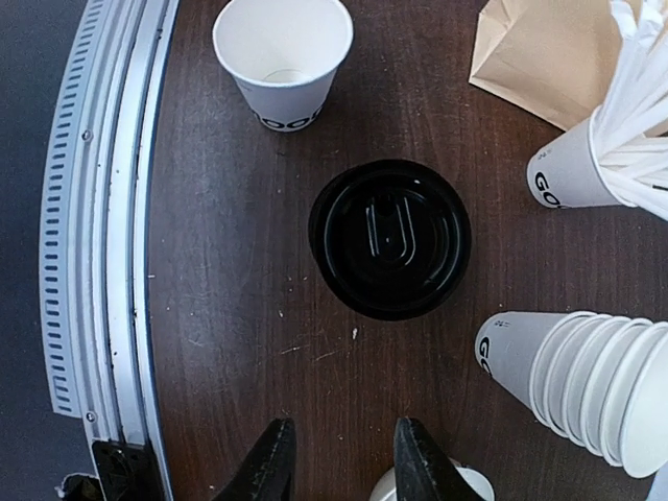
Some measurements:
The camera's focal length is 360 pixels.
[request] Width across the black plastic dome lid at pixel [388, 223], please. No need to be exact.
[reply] 88 mm
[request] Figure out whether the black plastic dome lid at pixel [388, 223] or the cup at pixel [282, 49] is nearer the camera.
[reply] the black plastic dome lid
